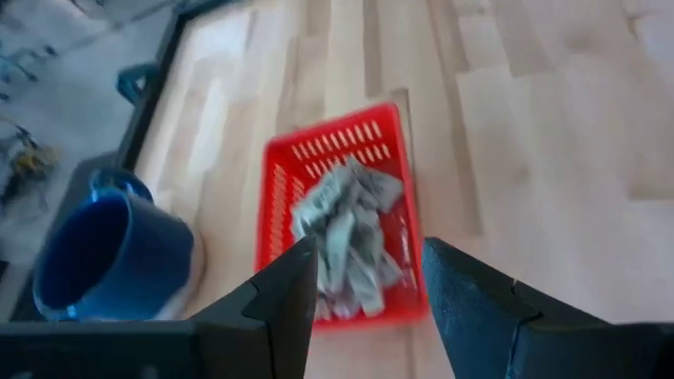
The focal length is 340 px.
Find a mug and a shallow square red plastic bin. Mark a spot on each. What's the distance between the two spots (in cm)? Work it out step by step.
Mug: pixel (116, 268), depth: about 24.4 cm
Shallow square red plastic bin: pixel (363, 135), depth: about 26.9 cm
Difference across the image: about 20.7 cm
Depth difference = 26.9 - 24.4 = 2.5 cm
Total distance = sqrt(difference across the image^2 + depth difference^2) = sqrt(20.7^2 + 2.5^2) = 20.9 cm
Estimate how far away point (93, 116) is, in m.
2.41
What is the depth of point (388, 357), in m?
0.23
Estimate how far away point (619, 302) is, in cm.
19.2
